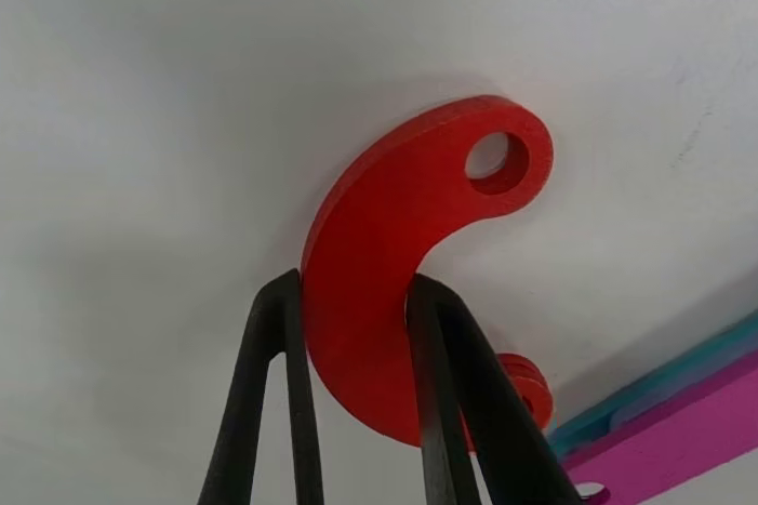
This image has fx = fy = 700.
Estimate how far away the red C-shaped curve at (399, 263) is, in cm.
12.8
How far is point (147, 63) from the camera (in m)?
0.116
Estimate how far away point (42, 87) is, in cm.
12.1
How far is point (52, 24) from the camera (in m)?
0.113
